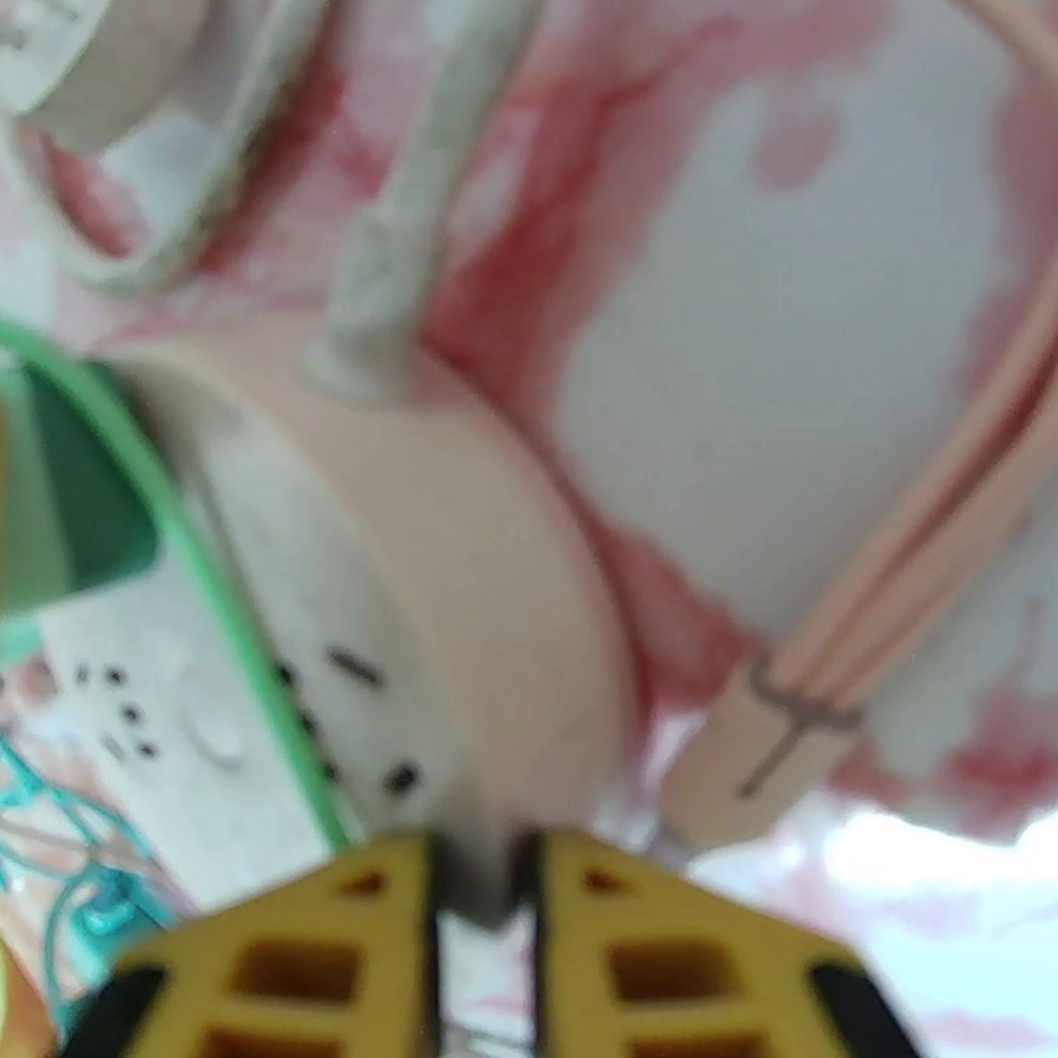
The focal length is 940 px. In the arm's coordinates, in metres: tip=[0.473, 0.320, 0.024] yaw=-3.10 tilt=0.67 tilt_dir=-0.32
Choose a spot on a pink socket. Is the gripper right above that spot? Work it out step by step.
Pink socket: pixel (491, 529)
Spot straight below the gripper: (511, 887)
Error right in the picture ≈ -0.012 m
Error up in the picture ≈ 0.035 m
Picture right, in the arm's axes = (cos(yaw), sin(yaw)) = (cos(-3.10), sin(-3.10)) = (-0.999, -0.042)
Picture up, in the arm's axes = (-sin(yaw), cos(yaw)) = (0.042, -0.999)
Move = error right × picture right + error up × picture up = -0.012 × (-0.999, -0.042) + 0.035 × (0.042, -0.999) = (0.013, -0.034) m
Target = tip + move = (0.473, 0.320) + (0.013, -0.034) = (0.486, 0.286) m
Distance to move = √(0.013² + (-0.034)²) = 0.036 m
Lined up (within 0.02 m)? 0.036 ≥ 0.02, so no
